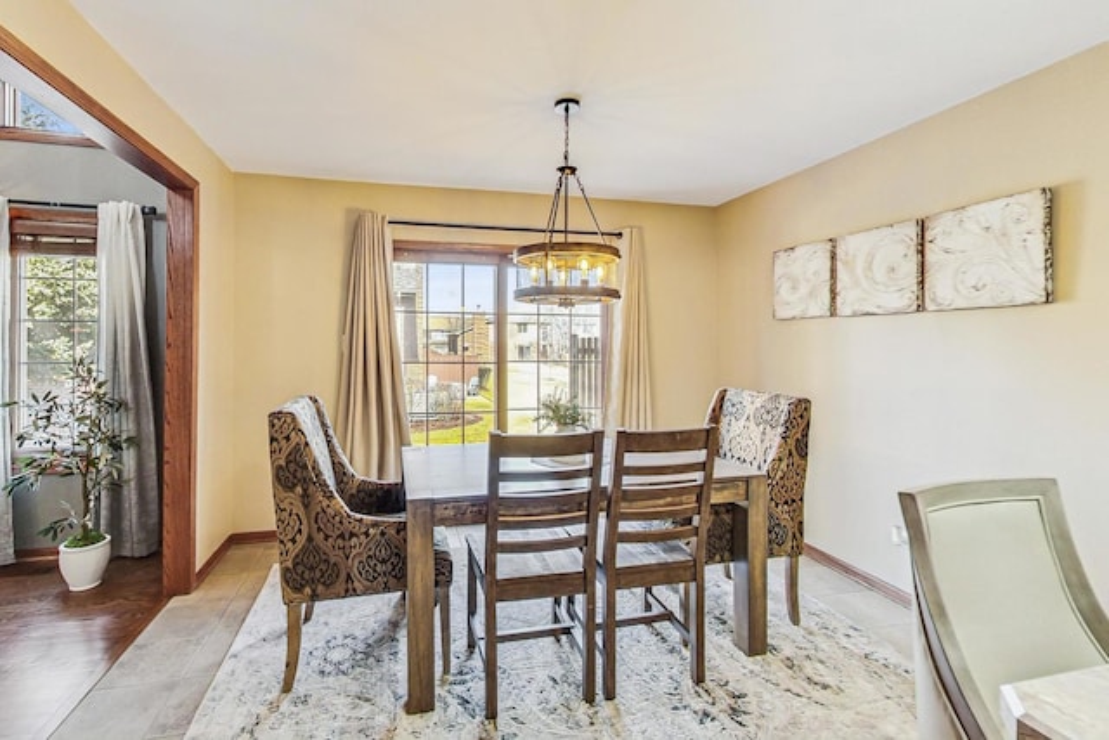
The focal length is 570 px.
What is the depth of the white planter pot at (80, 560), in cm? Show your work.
Edge pixels: (109, 536), (69, 591)
Physical span ≈ 37.0 cm
Apparent span = √((109 - 69)² + (591 - 536)²) = 68 px
Depth = focal length × physical span / apparent span = 570 × 37.0 / 68 = 310.1 cm
